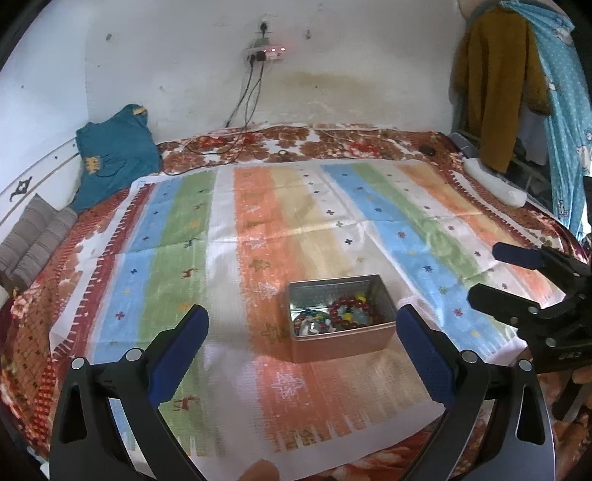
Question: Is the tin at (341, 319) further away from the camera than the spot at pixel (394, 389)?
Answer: Yes.

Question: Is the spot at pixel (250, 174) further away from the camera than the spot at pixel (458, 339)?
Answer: Yes.

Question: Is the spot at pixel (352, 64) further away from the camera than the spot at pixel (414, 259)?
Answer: Yes.

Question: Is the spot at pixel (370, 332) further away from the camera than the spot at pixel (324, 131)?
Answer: No.

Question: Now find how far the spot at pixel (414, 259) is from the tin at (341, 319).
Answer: ~23.1 centimeters.

